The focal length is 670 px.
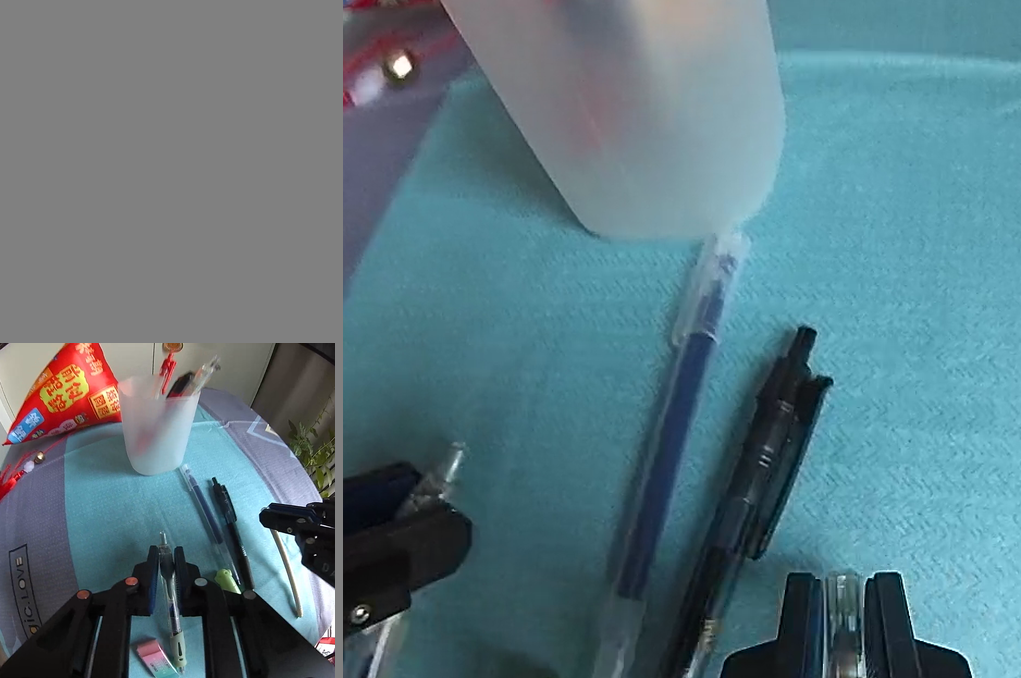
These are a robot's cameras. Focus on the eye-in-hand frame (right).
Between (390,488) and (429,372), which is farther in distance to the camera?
(429,372)

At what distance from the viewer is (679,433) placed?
6.26 inches

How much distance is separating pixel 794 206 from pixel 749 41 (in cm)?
5.2

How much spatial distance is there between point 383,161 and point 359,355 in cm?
9.6

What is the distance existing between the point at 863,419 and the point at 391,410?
0.140 metres

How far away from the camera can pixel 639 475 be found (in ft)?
0.522

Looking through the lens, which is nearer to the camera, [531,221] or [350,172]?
[531,221]

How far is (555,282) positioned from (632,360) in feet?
0.130

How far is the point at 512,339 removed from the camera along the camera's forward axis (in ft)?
0.628

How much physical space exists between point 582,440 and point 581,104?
8.2 cm

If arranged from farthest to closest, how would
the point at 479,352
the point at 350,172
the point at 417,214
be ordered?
the point at 350,172
the point at 417,214
the point at 479,352

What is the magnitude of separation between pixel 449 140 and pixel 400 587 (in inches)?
7.16

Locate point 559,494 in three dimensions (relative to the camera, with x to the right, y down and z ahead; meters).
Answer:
(-0.032, 0.038, 0.163)

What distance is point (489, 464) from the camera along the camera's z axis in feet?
0.570

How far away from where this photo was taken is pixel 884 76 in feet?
0.659

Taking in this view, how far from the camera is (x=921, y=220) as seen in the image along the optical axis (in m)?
0.171

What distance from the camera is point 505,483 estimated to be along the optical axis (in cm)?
16.9

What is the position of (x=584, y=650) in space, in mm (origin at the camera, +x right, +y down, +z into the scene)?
(-25, 70, 142)

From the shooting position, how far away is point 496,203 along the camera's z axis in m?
0.222

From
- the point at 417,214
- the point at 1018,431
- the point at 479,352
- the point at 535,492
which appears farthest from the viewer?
the point at 417,214

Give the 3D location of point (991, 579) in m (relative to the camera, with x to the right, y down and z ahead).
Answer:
(0.064, 0.050, 0.123)

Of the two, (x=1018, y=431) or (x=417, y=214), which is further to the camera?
(x=417, y=214)

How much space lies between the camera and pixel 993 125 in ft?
0.591
